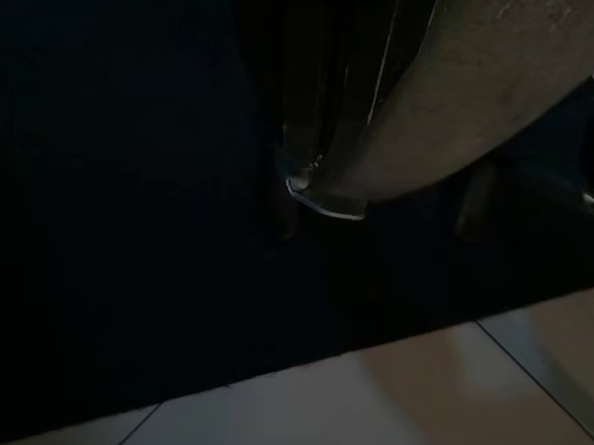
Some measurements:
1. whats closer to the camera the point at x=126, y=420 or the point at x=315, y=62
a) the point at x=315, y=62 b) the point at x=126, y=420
a
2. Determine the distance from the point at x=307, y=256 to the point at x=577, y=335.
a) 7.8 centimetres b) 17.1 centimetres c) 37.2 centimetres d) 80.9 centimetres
c
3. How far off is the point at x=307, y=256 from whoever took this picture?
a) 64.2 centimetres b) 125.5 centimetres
a
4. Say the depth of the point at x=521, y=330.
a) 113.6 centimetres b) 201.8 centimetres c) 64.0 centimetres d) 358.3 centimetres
c
